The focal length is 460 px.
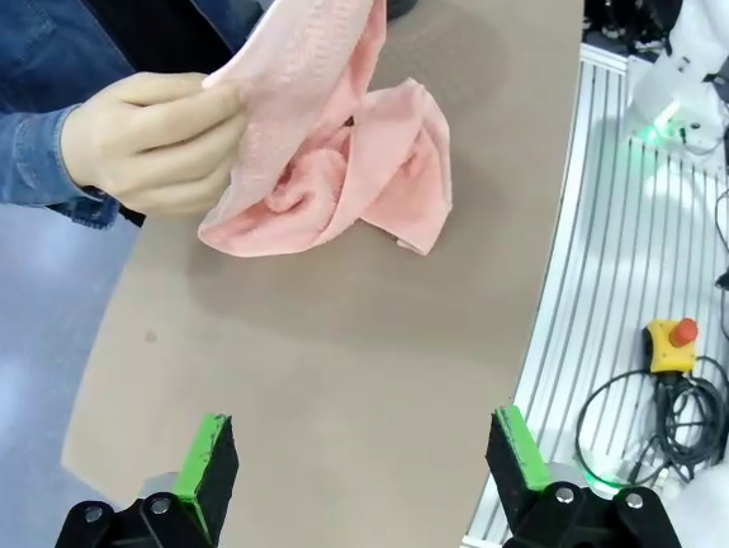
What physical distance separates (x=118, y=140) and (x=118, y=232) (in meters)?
1.717

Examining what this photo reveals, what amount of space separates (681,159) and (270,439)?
90.2 cm

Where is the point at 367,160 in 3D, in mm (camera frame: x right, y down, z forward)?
(3, -150, 596)

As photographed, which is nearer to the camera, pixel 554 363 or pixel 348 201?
pixel 348 201

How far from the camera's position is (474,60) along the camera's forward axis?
27.73 inches

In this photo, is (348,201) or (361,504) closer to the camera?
(361,504)

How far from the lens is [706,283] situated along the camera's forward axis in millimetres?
679

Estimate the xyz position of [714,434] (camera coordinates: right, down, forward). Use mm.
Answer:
(590, 262, 579)

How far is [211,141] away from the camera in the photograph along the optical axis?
27.0 cm

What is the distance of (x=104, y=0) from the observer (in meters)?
0.448

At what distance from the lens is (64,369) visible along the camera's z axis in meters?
1.579

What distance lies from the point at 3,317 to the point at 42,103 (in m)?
1.849

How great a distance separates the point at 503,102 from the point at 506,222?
0.696ft

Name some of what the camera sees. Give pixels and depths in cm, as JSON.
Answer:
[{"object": "towel", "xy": [340, 146], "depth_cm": 62.4}, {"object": "emergency stop button", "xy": [673, 340], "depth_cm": 58.9}]

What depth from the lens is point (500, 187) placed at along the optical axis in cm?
62.7

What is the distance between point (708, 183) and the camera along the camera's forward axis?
73.1 cm

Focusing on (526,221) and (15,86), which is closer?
(15,86)

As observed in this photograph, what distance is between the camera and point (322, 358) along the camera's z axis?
1.913 feet
